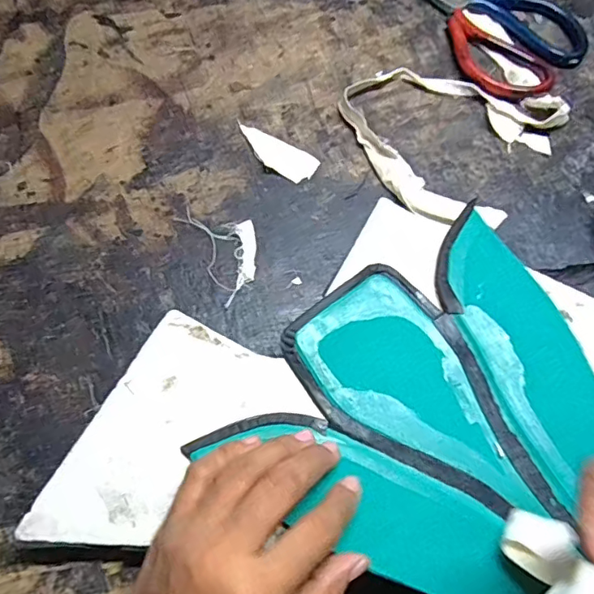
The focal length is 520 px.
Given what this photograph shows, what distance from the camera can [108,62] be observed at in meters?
0.42

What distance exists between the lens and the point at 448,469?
11.08 inches

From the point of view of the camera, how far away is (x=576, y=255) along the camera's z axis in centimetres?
36.1

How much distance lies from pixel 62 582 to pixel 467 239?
0.30 metres

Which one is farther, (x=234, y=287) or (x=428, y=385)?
(x=234, y=287)

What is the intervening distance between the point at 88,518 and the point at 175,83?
321 mm

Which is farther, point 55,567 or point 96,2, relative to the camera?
point 96,2

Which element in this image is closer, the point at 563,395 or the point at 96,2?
the point at 563,395

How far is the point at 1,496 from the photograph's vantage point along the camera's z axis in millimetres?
298

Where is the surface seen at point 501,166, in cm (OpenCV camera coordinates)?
(15.3, -9.7, 39.0)

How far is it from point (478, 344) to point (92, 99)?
338mm

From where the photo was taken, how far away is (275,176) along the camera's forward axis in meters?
0.38

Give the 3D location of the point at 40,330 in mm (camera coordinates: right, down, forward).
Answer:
(-165, 22, 336)

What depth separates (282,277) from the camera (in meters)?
0.35

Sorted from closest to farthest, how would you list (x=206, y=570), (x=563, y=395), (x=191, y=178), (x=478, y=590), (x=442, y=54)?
(x=206, y=570) → (x=478, y=590) → (x=563, y=395) → (x=191, y=178) → (x=442, y=54)

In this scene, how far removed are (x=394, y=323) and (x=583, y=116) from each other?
0.25 m

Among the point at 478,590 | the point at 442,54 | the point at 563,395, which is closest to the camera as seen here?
the point at 478,590

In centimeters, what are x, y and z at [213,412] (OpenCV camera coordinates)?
(-4.8, 6.5, 29.6)

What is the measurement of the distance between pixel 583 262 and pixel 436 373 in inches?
5.74

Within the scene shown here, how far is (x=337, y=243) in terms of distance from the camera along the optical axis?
0.36 m

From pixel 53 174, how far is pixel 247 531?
0.955 ft

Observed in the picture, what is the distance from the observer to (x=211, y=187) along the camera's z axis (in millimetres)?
380

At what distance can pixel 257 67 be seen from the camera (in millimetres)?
424
